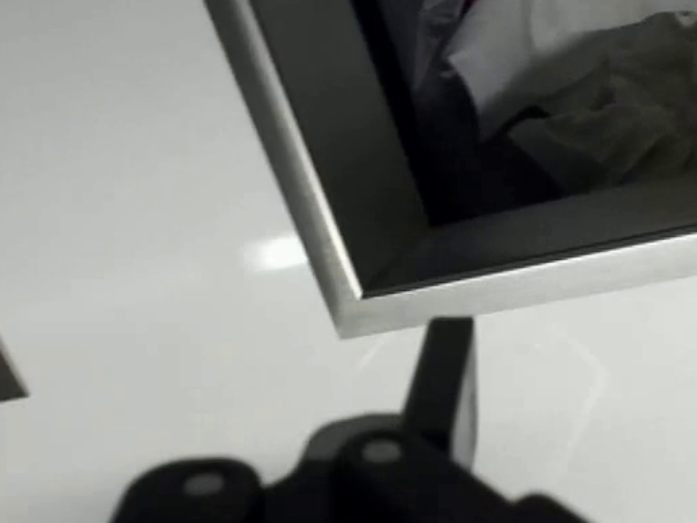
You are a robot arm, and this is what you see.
Query: Need depth of the surface at (111, 39) from the camera. I need it in centimetres.
Result: 42.4
Query: Along the viewing direction, how far away is the surface at (19, 74)? I need it in centimetres.
Result: 45.3
Query: Depth estimate for the surface at (603, 201), please. I need it in centimetres.
Result: 41.1
Query: Quick one: how much further out is the surface at (107, 278) than the surface at (557, 522)? I need it in centimetres.
Result: 38.6
